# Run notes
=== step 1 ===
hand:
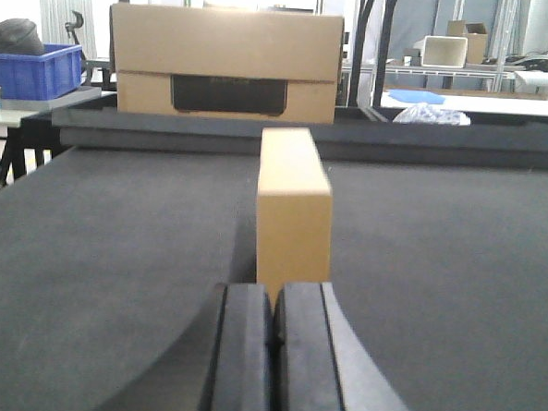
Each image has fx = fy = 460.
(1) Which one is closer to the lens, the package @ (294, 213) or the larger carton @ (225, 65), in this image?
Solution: package
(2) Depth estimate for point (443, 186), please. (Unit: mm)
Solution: 870
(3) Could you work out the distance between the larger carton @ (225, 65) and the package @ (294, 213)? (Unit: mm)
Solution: 698
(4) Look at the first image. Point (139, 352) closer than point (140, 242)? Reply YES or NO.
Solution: YES
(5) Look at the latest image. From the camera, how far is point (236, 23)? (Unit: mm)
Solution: 917
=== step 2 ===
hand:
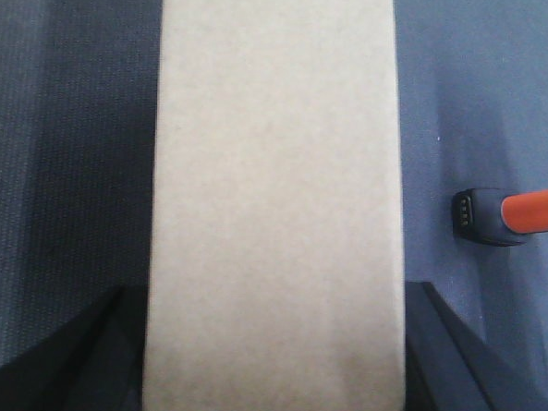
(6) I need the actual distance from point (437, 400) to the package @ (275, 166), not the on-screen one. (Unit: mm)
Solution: 43
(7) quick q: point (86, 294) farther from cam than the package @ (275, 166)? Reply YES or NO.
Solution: YES
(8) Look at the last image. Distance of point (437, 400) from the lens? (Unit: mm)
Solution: 66
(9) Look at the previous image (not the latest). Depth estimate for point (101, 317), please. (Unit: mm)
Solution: 430
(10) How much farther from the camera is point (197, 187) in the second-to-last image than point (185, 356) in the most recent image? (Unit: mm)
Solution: 704
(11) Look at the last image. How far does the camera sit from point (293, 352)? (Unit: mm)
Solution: 75
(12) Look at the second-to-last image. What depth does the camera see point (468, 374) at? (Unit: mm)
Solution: 392
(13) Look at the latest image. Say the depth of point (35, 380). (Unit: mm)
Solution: 66
